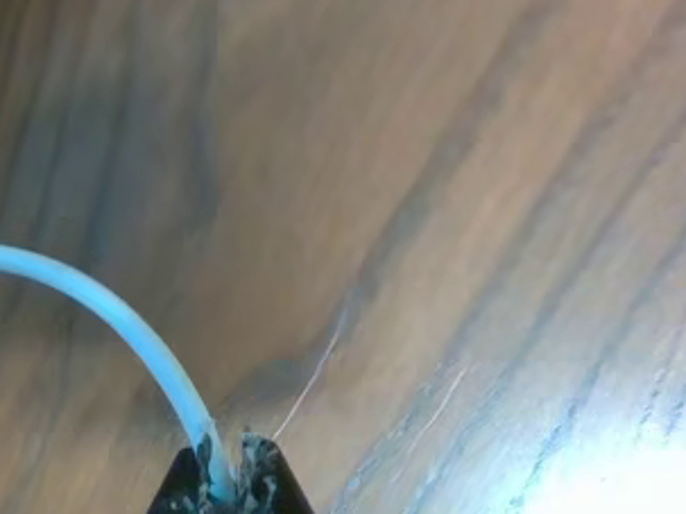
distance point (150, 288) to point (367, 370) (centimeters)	5.2
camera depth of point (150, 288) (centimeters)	16.3
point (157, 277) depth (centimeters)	16.3
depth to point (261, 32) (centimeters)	16.4
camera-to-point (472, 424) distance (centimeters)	16.4
